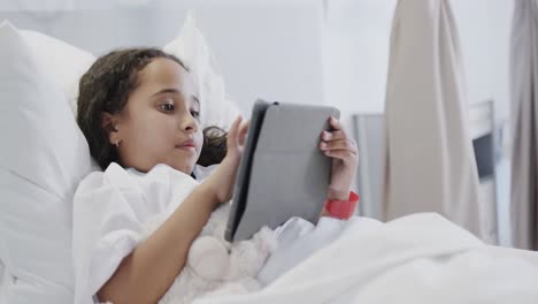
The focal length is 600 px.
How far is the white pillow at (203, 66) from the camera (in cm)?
153.1
